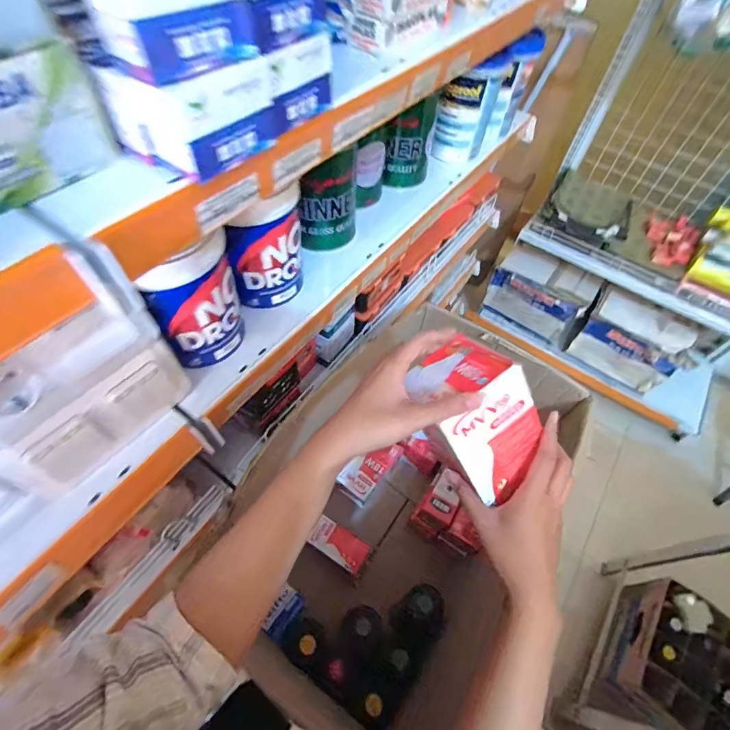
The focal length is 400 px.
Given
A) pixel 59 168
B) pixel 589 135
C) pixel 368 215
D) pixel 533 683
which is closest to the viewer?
pixel 59 168

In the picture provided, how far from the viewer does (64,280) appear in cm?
21.5

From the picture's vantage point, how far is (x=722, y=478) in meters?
1.602

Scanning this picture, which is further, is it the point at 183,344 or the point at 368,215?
the point at 368,215

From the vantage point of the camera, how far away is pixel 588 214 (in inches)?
57.06

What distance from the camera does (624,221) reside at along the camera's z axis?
1.384 m

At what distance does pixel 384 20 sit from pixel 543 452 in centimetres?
42.3

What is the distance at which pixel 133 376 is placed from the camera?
0.353 metres

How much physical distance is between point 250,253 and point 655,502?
1920mm

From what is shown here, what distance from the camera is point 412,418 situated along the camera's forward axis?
30.3 centimetres

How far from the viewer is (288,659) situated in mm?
659

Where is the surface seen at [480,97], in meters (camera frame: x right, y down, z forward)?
(0.183, -0.425, 0.635)

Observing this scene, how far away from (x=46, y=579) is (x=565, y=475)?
451 mm

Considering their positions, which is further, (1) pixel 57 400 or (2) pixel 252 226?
(2) pixel 252 226

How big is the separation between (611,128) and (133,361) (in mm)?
1811

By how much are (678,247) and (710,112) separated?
446mm

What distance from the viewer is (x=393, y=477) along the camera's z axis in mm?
967

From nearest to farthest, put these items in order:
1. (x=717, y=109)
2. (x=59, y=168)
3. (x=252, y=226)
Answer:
(x=59, y=168)
(x=252, y=226)
(x=717, y=109)

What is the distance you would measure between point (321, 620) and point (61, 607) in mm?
396

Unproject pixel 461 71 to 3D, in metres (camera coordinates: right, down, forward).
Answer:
(0.115, -0.352, 0.480)

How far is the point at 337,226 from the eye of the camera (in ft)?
1.785

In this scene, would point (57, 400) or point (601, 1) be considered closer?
point (57, 400)

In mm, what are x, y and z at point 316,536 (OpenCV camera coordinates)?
(-100, 354, 826)
